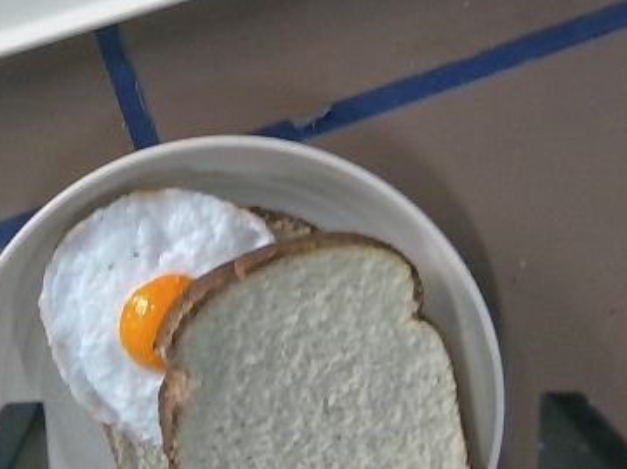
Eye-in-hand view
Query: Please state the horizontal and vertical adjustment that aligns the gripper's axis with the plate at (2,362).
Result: 9.4cm left, 4.3cm down
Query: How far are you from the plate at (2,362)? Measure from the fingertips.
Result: 16.5cm
